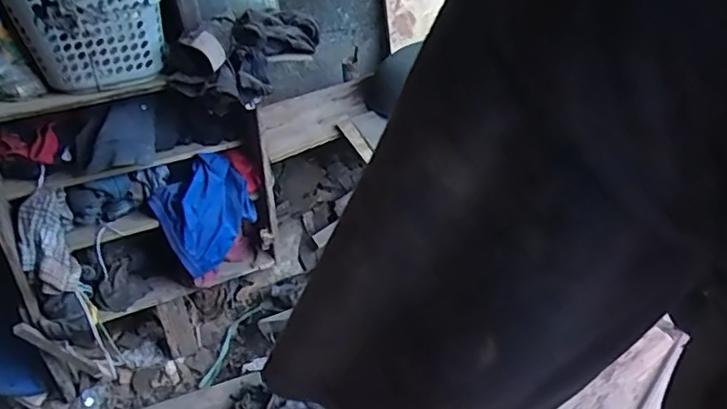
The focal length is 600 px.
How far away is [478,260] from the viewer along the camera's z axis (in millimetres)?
207

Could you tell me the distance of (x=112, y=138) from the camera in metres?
1.392

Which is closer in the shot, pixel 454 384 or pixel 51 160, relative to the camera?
pixel 454 384

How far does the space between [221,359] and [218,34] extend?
0.881 m

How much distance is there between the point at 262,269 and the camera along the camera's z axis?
163.9 centimetres

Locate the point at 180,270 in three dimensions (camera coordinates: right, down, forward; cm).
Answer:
(-48.0, 17.5, 156.8)

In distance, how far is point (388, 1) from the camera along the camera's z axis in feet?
5.764

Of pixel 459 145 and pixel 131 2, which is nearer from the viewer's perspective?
pixel 459 145

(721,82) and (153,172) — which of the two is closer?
(721,82)

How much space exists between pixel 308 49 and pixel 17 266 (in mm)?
833

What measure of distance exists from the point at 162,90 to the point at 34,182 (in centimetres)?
37.6

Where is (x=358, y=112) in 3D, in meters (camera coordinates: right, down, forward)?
(-0.012, -0.247, 1.615)

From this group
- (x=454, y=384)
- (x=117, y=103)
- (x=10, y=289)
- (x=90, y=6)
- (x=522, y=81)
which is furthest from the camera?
(x=10, y=289)

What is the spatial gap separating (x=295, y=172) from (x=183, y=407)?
0.712m

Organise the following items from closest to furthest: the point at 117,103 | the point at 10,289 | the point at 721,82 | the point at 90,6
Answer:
the point at 721,82, the point at 90,6, the point at 117,103, the point at 10,289

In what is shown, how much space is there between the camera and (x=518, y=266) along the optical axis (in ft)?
0.666

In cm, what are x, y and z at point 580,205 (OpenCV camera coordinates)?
(6.8, 0.0, 18.7)

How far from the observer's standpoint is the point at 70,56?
1.212m

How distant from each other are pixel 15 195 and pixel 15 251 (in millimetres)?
138

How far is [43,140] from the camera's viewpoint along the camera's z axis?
133.9 cm

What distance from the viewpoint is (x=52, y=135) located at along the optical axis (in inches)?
52.63

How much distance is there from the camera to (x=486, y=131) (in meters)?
0.186

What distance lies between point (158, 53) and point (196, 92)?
109 millimetres
